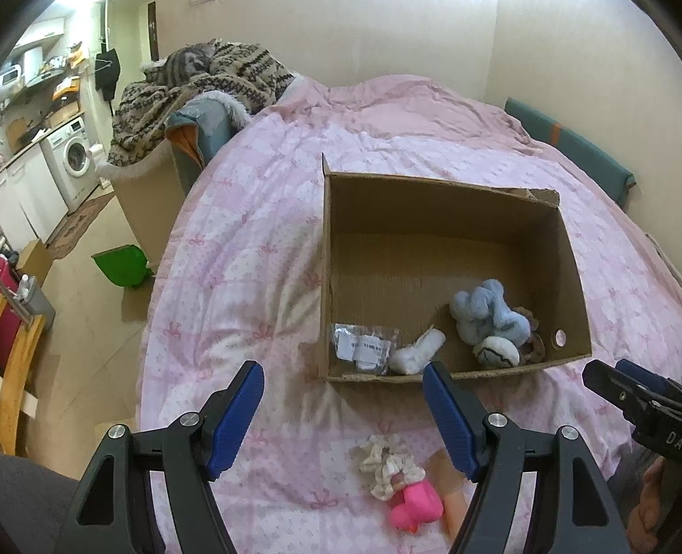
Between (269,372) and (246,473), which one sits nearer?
(246,473)

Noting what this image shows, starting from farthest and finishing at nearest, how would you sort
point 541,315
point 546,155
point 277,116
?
point 546,155
point 277,116
point 541,315

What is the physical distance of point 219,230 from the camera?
365mm

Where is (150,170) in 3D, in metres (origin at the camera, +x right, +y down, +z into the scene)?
(-0.514, -0.294, 0.568)

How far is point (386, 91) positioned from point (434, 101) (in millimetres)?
257

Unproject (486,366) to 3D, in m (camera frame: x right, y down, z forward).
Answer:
(0.157, 0.096, 0.255)

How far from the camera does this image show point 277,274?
1.163 feet

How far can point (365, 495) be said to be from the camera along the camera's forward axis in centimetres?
18.5

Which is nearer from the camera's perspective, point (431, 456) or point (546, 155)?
point (431, 456)

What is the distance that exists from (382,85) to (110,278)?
162.2 cm

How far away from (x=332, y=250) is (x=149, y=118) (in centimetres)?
67.8

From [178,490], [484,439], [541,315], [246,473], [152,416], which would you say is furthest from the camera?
[541,315]

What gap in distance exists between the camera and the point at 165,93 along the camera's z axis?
57.8 centimetres

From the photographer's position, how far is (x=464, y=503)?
0.16m

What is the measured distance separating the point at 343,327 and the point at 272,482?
0.18 m

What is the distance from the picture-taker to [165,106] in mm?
497

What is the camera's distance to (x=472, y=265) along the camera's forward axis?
330mm

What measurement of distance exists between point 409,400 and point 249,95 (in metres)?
0.76

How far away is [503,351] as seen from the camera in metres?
0.23

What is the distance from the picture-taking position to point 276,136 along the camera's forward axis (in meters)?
0.61

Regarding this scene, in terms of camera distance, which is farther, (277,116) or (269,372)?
(277,116)

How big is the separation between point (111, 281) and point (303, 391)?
128.9 cm

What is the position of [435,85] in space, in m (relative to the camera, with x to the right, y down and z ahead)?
(0.526, -1.089, 1.197)
